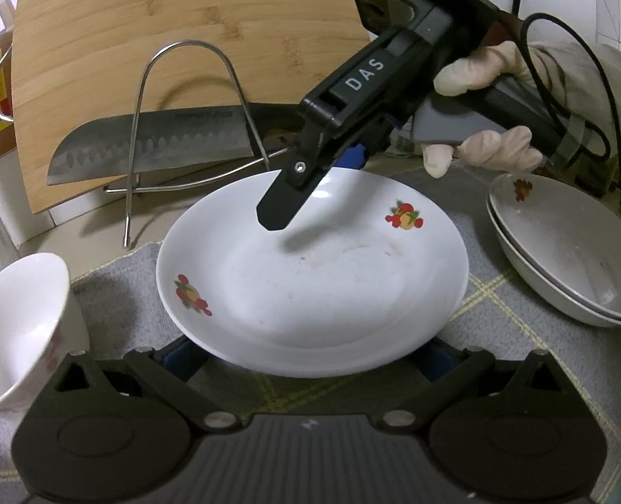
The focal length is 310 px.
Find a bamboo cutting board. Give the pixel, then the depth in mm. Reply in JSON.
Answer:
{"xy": [181, 36], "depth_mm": 193}

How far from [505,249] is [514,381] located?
13.4 cm

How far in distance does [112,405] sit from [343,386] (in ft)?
0.34

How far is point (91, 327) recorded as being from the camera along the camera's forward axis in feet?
0.51

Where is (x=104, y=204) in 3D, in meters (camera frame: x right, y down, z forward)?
(-0.235, -0.055, 0.288)

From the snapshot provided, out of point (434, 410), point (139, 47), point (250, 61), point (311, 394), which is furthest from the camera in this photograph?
point (250, 61)

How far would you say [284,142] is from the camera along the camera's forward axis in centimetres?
25.7

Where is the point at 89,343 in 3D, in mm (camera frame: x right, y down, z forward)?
(-134, 55, 143)

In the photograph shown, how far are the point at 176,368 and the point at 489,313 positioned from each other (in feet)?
0.56

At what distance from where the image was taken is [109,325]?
0.16 meters

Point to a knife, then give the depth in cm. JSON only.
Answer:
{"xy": [149, 145], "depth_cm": 20.5}

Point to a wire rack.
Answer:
(190, 118)

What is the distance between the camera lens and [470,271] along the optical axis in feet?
0.61

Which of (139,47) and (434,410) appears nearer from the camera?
(434,410)

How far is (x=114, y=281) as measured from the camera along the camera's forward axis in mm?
188

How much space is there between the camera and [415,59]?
4.42 inches

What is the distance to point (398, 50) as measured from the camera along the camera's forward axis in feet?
0.35

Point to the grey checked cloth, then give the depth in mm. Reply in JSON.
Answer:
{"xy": [514, 322], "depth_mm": 151}

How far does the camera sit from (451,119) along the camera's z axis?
6.07 inches

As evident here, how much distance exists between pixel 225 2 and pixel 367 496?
1.053ft

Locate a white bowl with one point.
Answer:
(23, 326)

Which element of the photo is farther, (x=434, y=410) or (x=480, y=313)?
(x=480, y=313)
